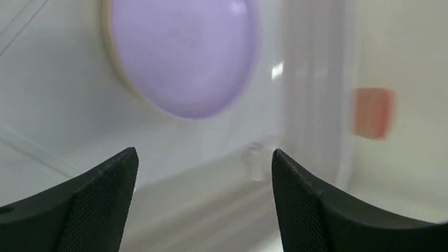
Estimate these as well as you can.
The salmon-pink cup at pixel (374, 113), relative to the gripper: left side or right side?
(A) left (B) right
B
The lilac plate at pixel (183, 27), relative to the gripper: left side or right side?
(A) left (B) right
A
Along the gripper's pointing direction, how far is the fingertip plane from the salmon-pink cup at pixel (374, 113)?
(A) 25 centimetres (B) 44 centimetres
A
